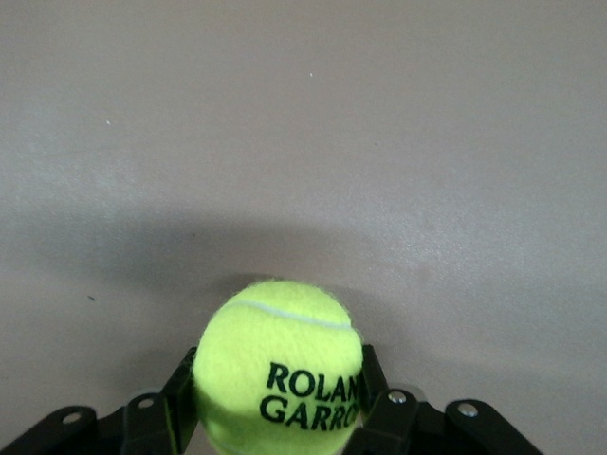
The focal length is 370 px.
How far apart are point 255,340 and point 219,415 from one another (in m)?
0.027

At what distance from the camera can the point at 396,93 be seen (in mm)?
178

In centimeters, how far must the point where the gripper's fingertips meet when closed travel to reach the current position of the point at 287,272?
4.1

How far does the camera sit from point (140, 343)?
0.581 feet

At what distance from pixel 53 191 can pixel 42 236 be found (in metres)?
0.023

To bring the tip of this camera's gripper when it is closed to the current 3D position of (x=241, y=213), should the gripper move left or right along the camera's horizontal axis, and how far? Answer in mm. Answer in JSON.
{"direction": "left", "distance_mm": 20}

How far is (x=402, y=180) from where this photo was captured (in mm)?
176

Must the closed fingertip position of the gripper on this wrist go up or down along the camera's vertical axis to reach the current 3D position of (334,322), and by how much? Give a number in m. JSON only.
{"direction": "up", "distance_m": 0.026}

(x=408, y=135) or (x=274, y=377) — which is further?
(x=408, y=135)

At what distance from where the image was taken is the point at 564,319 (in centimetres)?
17.0

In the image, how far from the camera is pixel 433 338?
17.2 cm

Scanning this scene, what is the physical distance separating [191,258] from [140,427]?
0.088 metres

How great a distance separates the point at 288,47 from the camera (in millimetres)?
181

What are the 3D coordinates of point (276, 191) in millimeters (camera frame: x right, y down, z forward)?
(-14, -18, 178)

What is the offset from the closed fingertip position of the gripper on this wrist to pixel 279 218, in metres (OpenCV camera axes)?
(-0.002, -0.065, 0.014)

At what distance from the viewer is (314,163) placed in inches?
7.01

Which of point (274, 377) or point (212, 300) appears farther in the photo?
point (212, 300)

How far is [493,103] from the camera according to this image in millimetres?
176

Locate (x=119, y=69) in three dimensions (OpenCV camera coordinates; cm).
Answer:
(-9.5, -8.1, 18.4)

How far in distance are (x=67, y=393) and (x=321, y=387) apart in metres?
0.138

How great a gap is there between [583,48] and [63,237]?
0.889 ft

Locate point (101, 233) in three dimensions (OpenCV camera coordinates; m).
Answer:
(-0.101, 0.002, 0.181)

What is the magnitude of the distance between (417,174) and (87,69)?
0.174 m

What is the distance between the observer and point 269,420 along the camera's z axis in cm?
11.5
